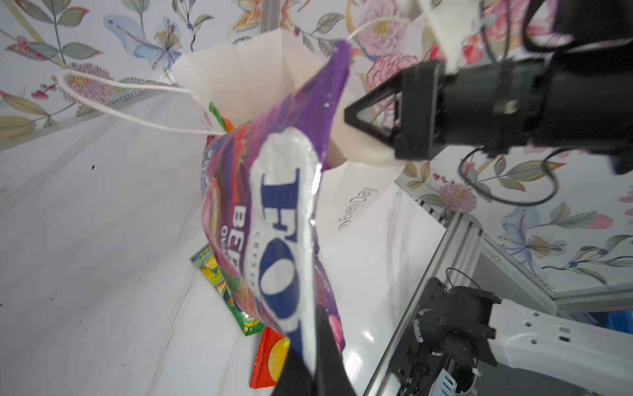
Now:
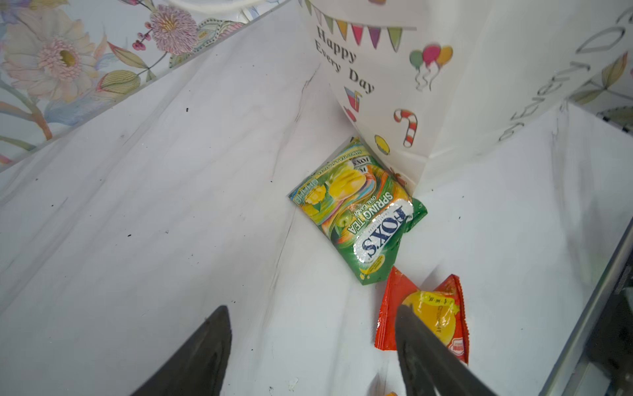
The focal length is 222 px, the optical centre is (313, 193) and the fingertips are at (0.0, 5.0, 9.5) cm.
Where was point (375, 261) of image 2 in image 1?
[256, 316]
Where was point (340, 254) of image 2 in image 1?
[230, 310]
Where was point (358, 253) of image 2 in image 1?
[243, 310]
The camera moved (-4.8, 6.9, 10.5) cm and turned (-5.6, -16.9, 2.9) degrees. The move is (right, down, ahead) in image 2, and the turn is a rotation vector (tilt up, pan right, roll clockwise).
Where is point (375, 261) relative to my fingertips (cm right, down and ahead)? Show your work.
Match in image 1: (256, 316)
Lens distortion: small
Corrected for the turn = (256, 316) rotated by (5.6, 16.9, -2.9) degrees = (329, 287)
Shift in x = 329 - 375 = -46 px
Pixels from centre = 329 - 313 = 16 px
Depth = (focal length * move right - pixels from centre * move ahead) / shift = (222 * (-4.8) - 16 * 10.5) / (-46) = (-1065.6 - 168) / (-46) = -1233.6 / (-46) = 26.8 cm
Right of the camera ~ 7.4 cm
Down from the camera ~ 7.6 cm
Offset = (right, down, depth) - fingertips = (7.4, 7.6, 26.8) - (0.0, 5.0, 9.5) = (7.4, 2.6, 17.3) cm
Between the fingers? no
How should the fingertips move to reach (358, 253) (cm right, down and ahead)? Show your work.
Match in image 1: (243, 310)
Lens distortion: small
Corrected for the turn = (243, 310) rotated by (5.6, 16.9, -2.9) degrees = (317, 281)
Shift in x = 317 - 358 = -41 px
Pixels from centre = 317 - 313 = 4 px
Depth = (focal length * move right - pixels from centre * move ahead) / shift = (222 * (-4.8) - 4 * 10.5) / (-41) = (-1065.6 - 42) / (-41) = -1107.6 / (-41) = 27.0 cm
Right of the camera ~ 5.4 cm
Down from the camera ~ 6.9 cm
Offset = (right, down, depth) - fingertips = (5.4, 6.9, 27.0) - (0.0, 5.0, 9.5) = (5.4, 1.9, 17.5) cm
Between the fingers? no
